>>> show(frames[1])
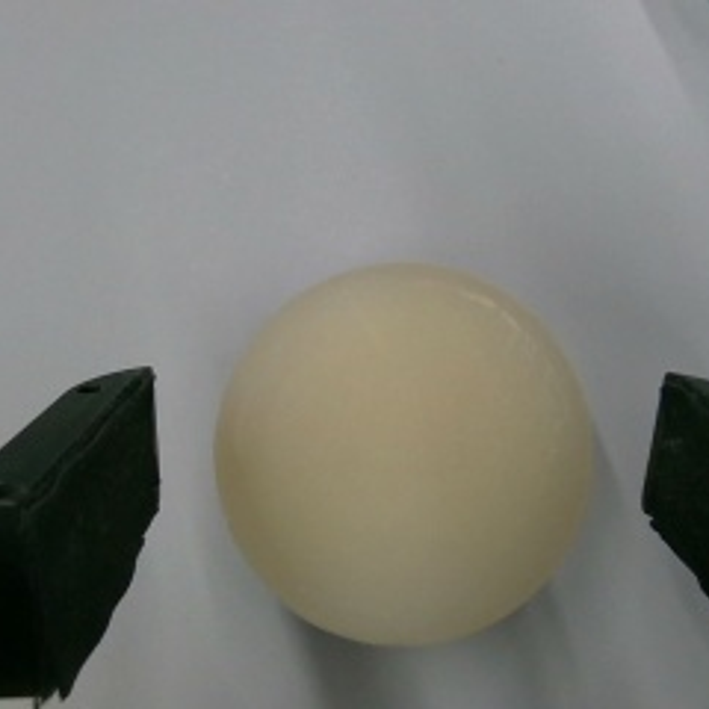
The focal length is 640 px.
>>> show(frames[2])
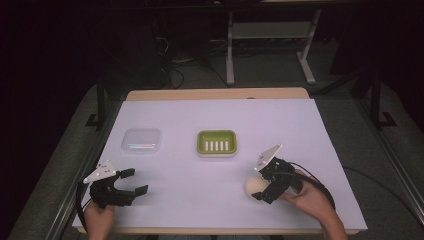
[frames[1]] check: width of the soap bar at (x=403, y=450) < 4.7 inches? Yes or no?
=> Yes
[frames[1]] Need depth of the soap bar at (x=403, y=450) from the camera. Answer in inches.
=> 4.1 inches
